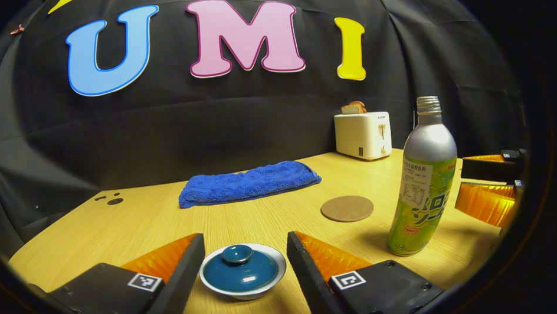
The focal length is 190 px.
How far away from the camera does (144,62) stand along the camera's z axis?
1.214 feet

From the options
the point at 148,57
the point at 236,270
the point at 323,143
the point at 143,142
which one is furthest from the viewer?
the point at 323,143

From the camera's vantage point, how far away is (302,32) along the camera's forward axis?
0.525 metres

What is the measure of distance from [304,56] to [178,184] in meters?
0.662

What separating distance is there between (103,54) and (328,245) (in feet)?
2.266

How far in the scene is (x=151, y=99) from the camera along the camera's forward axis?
0.428 metres

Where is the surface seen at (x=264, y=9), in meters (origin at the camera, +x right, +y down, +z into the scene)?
(-0.015, -0.549, 0.442)

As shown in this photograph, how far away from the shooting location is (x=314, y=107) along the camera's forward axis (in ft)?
2.193

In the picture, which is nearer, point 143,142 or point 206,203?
point 206,203

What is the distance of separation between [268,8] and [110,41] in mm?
527

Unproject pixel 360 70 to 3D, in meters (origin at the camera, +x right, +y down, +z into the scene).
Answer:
(0.354, -0.384, 0.647)

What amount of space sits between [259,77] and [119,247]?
0.617m

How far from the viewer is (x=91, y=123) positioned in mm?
352

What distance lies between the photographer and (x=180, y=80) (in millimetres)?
446

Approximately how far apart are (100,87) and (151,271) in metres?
0.583

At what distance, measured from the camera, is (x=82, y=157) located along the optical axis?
370 mm

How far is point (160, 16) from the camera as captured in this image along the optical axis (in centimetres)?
32.5

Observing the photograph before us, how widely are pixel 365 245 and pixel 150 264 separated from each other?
0.776 ft

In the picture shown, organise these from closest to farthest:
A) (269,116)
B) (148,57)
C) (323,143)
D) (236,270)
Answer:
(236,270)
(148,57)
(269,116)
(323,143)

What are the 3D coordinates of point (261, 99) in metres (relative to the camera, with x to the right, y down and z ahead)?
(-0.051, -0.210, 0.577)

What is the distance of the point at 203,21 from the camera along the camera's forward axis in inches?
15.36

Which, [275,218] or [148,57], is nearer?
[275,218]
